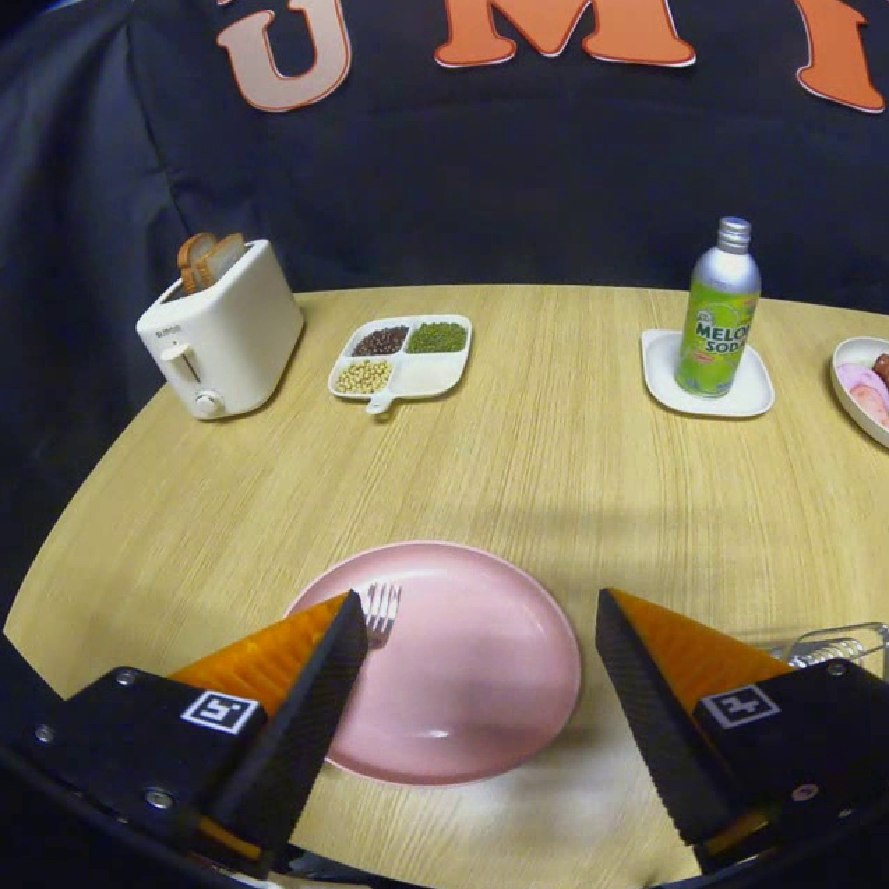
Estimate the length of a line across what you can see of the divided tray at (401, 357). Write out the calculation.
True size ≈ 17.0 cm
Opposite edges: (329, 382), (472, 338)
Size in pixels = sqrt((472 - 329)^2 + (382 - 338)^2) = 150 px
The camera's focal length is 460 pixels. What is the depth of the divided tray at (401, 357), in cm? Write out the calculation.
Depth = focal length * true size / size in pixels = 460 * 17.0 / 150 = 52.1 cm
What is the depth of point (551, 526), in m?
0.333
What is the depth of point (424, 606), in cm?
28.8
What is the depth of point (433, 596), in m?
0.292
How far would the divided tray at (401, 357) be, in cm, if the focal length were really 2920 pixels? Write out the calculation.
Depth = focal length * true size / size in pixels = 2920 * 17.0 / 150 = 330.9 cm
